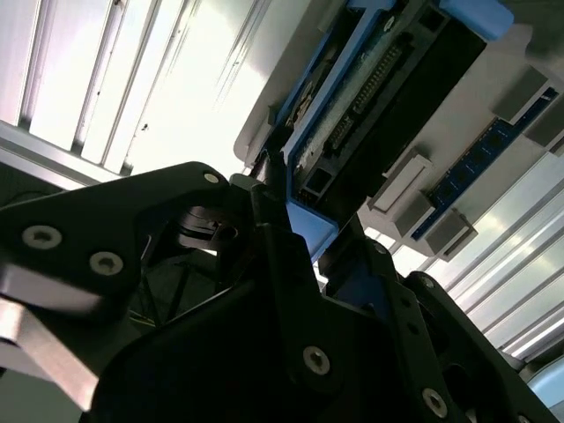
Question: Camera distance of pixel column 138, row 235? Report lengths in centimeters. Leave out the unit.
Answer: 7.8

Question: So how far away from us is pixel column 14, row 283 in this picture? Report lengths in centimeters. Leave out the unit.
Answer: 5.8

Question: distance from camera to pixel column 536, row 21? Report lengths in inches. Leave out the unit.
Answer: 4.6

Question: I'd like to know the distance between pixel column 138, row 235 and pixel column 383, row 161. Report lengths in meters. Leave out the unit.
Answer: 0.072

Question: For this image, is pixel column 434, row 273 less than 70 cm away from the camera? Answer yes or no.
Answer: yes

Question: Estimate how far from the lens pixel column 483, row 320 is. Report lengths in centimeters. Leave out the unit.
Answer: 37.2

